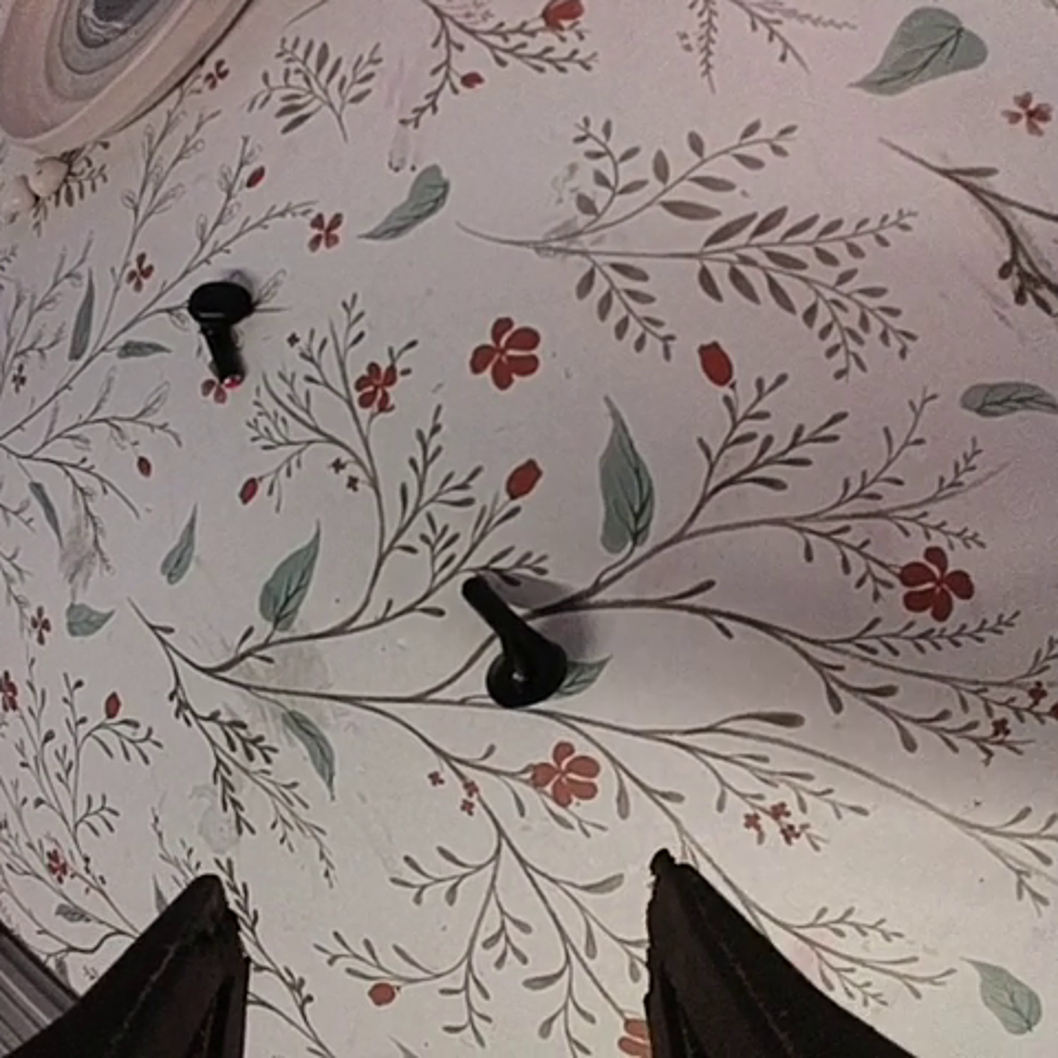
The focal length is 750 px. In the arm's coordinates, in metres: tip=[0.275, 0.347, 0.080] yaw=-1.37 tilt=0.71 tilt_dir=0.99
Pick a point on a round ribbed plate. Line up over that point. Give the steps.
Round ribbed plate: at (84, 67)
Where the gripper would land: (609, 773)
Gap right in the image ≈ -0.200 m
Gap up in the image ≈ 0.254 m
Image right, in the arm's axes = (cos(yaw), sin(yaw)) = (cos(-1.37), sin(-1.37)) = (0.199, -0.980)
Image up, in the arm's axes = (-sin(yaw), cos(yaw)) = (0.980, 0.199)
Move = gap right × image right + gap up × image up = -0.200 × (0.199, -0.980) + 0.254 × (0.980, 0.199) = (0.209, 0.247) m
New position = tip + move = (0.275, 0.347) + (0.209, 0.247) = (0.484, 0.594) m
Distance to move = √(0.209² + 0.247²) = 0.324 m
Already lined up (within 0.02 m)? 0.324 ≥ 0.02, so no
